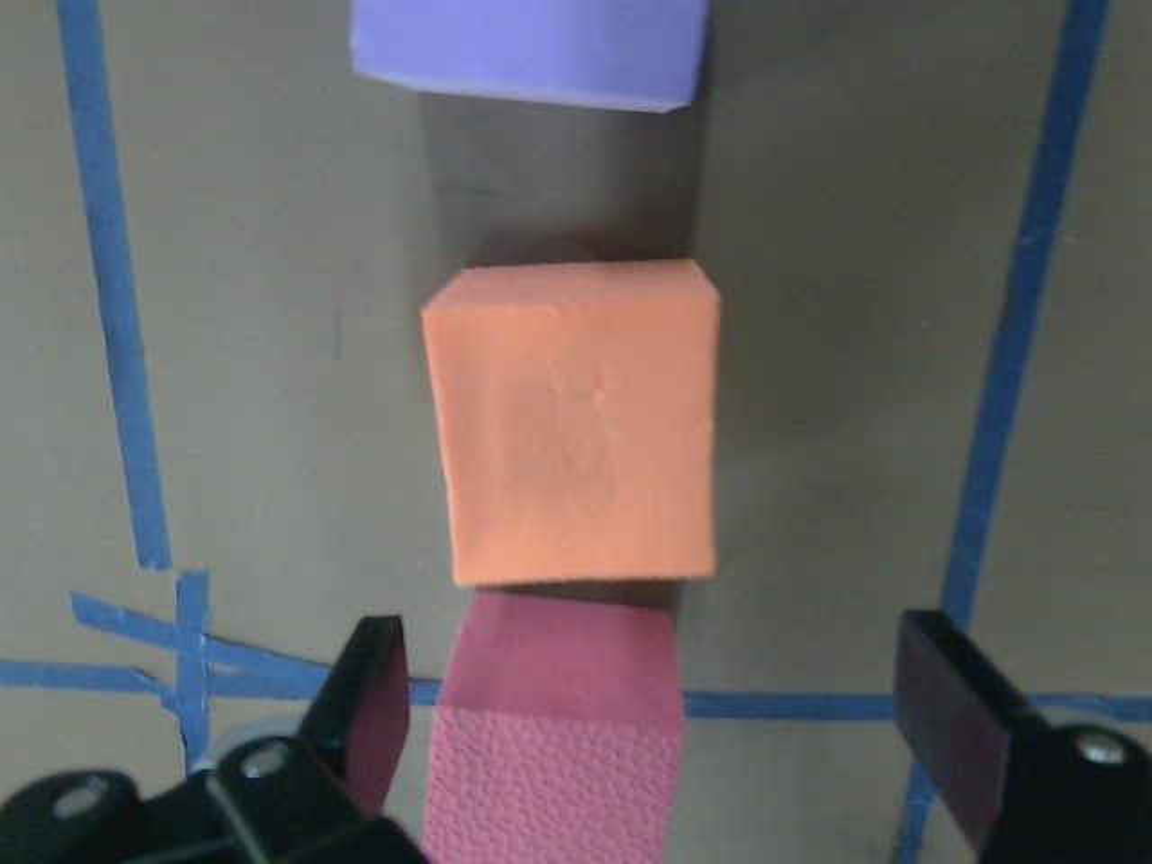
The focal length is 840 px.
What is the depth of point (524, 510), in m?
0.184
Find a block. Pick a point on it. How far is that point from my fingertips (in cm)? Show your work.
Where the fingertips would meet: pixel (651, 634), depth: about 15.9 cm
Block: pixel (573, 369), depth: about 17.4 cm
Forward = object depth - fingertip depth = 17.4 - 15.9 = 1.5 cm
Right of the fingertips: about -1.5 cm
Down from the fingertips: about -5.1 cm
Total distance = sqrt(forward^2 + right^2 + down^2) = sqrt(1.5^2 + (-1.5)^2 + (-5.1)^2) = 5.5 cm
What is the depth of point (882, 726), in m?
0.264
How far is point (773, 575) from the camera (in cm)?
24.8
